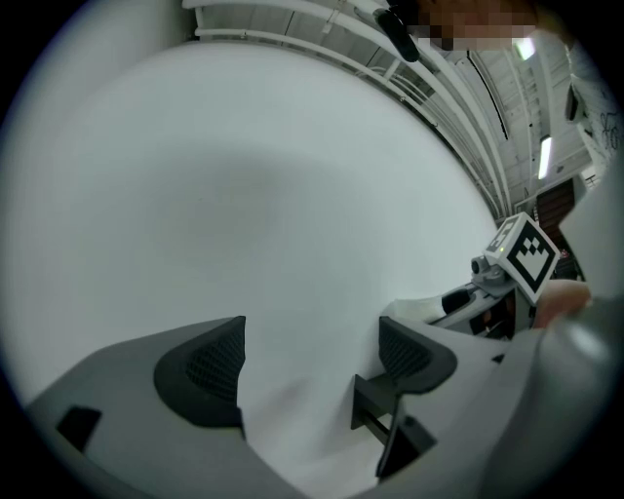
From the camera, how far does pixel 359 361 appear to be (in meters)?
0.14

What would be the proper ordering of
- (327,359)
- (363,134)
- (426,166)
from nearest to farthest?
(327,359) < (363,134) < (426,166)

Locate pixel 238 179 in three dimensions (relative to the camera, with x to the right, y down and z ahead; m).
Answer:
(-0.086, -0.079, 0.150)

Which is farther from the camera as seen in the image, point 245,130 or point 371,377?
point 245,130

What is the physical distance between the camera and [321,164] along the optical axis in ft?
0.67

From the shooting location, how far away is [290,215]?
0.531 ft

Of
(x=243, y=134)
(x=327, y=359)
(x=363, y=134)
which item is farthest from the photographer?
(x=363, y=134)

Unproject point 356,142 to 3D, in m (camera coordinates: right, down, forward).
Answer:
(0.090, -0.221, 0.263)

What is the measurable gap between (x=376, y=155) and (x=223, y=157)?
29.7 cm

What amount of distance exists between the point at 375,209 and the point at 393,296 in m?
0.14

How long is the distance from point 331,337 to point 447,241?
1.232ft

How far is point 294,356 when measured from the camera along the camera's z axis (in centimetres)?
12.3

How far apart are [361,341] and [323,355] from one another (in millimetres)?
50

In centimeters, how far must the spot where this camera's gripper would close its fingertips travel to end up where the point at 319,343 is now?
5.0

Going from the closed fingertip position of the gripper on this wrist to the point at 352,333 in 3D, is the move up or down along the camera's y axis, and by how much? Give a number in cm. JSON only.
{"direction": "down", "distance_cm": 4.4}

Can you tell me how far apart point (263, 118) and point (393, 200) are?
0.27 metres

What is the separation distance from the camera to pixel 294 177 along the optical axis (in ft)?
0.59

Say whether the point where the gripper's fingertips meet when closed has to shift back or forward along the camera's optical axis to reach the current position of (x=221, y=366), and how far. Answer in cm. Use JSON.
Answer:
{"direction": "back", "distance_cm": 5.8}

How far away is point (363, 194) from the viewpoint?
22.0cm

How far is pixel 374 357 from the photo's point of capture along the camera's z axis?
152 millimetres

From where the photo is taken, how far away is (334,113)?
0.28 m

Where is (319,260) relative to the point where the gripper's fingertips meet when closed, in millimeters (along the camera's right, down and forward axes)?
(-1, -40, 50)

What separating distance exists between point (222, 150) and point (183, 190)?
0.07 meters

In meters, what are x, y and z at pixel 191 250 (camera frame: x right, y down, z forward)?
(-0.113, 0.002, 0.114)

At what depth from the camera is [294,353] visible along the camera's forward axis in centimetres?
12.4

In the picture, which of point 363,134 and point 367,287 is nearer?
point 367,287
